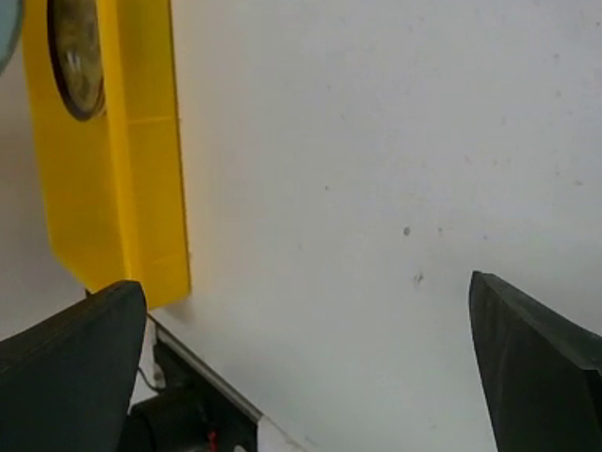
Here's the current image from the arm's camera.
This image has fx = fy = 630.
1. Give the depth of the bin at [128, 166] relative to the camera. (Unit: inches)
Around 20.1 in
